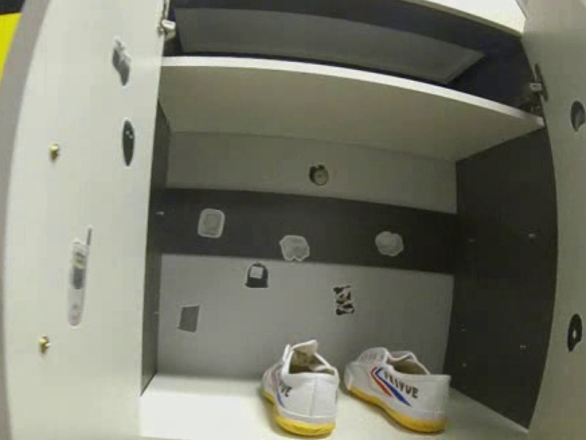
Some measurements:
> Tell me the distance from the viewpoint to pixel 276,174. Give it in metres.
0.70 metres
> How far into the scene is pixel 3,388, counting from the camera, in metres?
0.12 metres
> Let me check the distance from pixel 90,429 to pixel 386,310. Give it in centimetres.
55 centimetres
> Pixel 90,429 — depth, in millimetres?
209 millimetres
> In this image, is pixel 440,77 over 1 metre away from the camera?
no
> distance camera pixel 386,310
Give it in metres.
0.68 metres
